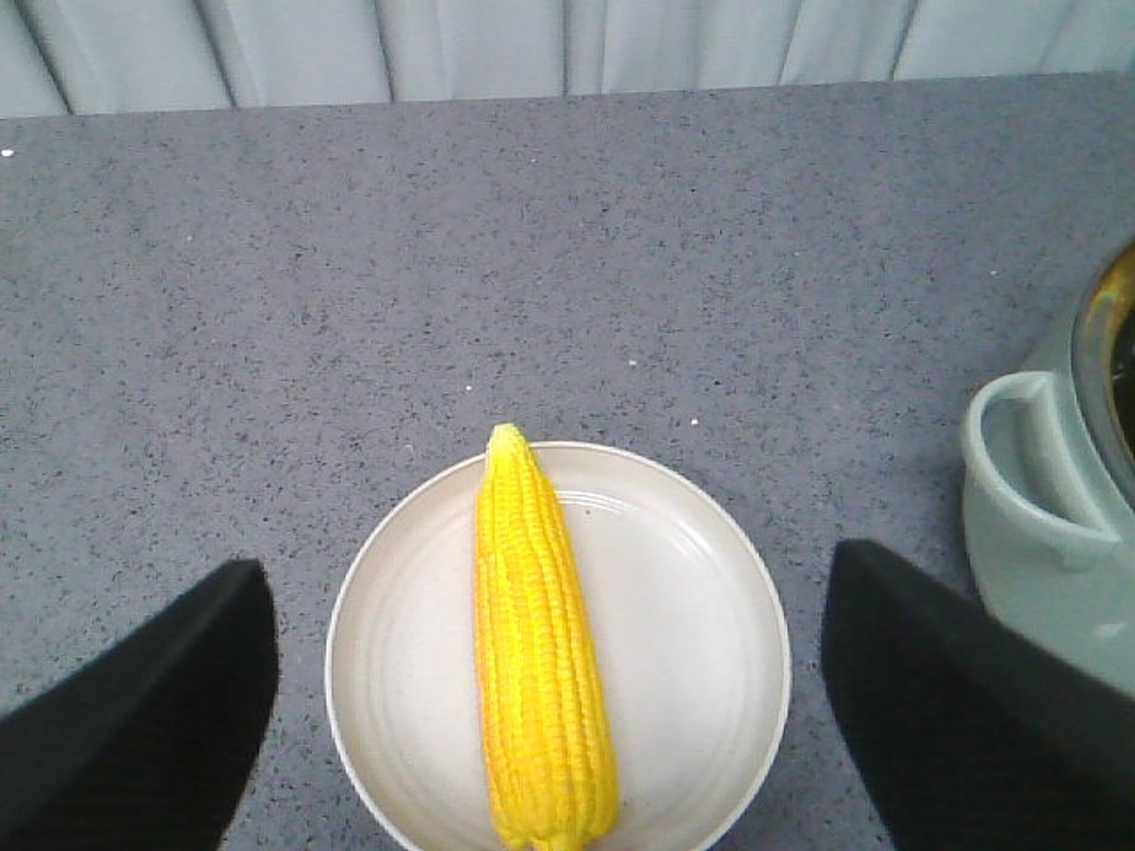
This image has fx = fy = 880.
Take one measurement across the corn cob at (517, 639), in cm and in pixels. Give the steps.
Real size ≈ 4.7 cm
Endpoints: (475, 646), (587, 630)
Apparent size = sqrt((587 - 475)^2 + (646 - 630)^2) = 113 px
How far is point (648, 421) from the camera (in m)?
0.475
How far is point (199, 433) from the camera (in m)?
0.478
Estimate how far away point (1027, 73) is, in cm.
65.3
